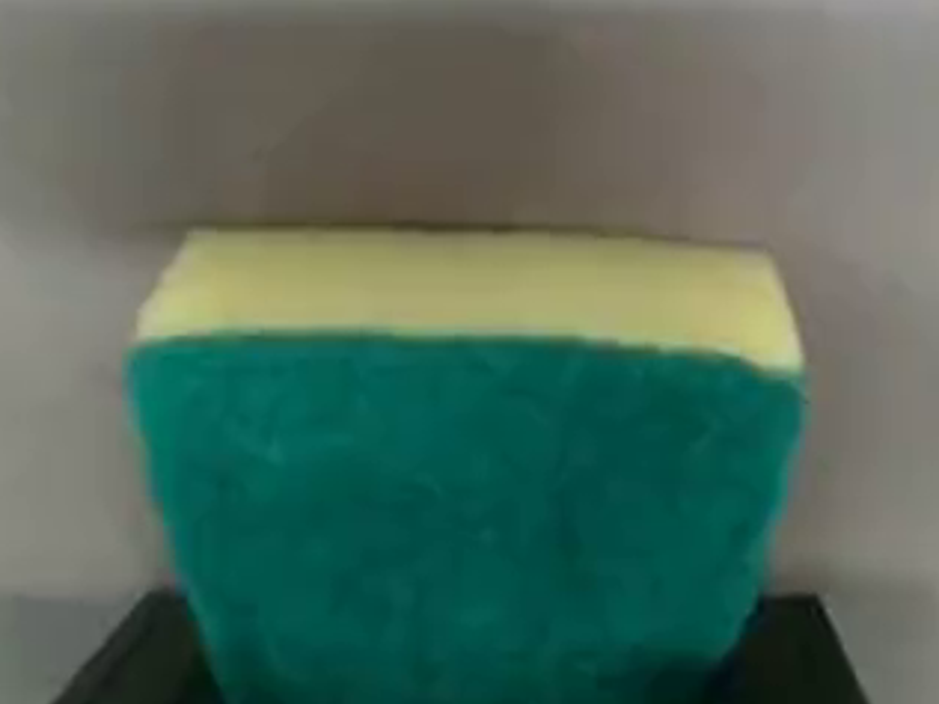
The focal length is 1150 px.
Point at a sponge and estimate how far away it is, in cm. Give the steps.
Position in the image: (468, 473)
Endpoints: (189, 595), (750, 607)
Apparent size = sqrt((750 - 189)^2 + (607 - 595)^2) = 561 px
Actual size ≈ 5.9 cm
Depth = focal length * actual size / apparent size = 1150 * 5.9 / 561 = 12.1 cm
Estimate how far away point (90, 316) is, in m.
0.142
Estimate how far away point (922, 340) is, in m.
0.149
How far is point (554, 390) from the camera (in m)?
0.112
